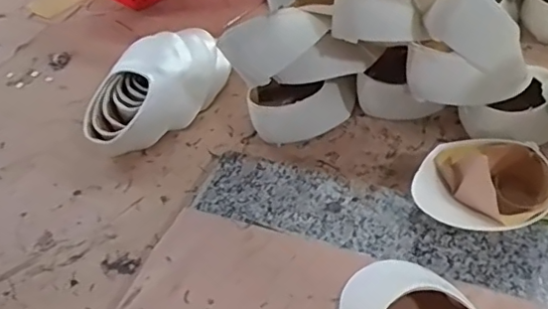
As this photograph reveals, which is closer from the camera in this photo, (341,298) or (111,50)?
(341,298)

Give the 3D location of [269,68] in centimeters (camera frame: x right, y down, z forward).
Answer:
(-0.4, -8.9, 56.9)

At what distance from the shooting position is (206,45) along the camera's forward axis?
70.8cm

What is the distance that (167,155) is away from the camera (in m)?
0.654

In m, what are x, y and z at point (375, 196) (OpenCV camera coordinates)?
(0.102, 0.042, 0.550)

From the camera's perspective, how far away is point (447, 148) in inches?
21.87

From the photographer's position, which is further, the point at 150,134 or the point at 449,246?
the point at 150,134

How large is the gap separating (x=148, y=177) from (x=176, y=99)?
9.8cm

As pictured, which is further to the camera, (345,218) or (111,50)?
(111,50)

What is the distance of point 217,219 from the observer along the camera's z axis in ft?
1.828

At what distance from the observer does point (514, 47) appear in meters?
0.560

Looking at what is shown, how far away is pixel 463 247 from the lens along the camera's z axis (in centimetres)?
49.6

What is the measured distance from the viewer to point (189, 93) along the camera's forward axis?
672 mm

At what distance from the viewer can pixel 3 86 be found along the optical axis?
2.597ft

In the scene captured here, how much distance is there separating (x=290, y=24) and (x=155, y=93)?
17.9cm

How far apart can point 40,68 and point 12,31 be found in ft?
0.492

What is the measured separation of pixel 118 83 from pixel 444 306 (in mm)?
440

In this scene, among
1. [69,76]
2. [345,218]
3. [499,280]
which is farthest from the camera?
[69,76]

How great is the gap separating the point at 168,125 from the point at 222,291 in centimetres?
23.9

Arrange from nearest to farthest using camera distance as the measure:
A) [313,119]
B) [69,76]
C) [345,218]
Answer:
[345,218], [313,119], [69,76]

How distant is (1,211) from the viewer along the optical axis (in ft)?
2.037

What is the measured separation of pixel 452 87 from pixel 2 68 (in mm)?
622

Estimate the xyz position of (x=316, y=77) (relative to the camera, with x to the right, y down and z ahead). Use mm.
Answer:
(47, -87, 617)
